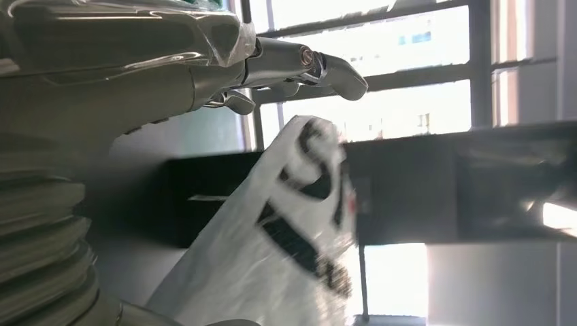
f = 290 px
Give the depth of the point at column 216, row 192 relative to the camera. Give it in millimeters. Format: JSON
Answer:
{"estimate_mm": 429}
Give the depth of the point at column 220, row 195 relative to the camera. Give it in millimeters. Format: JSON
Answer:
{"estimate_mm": 427}
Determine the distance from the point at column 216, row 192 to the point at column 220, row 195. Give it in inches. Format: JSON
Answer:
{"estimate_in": 0.3}
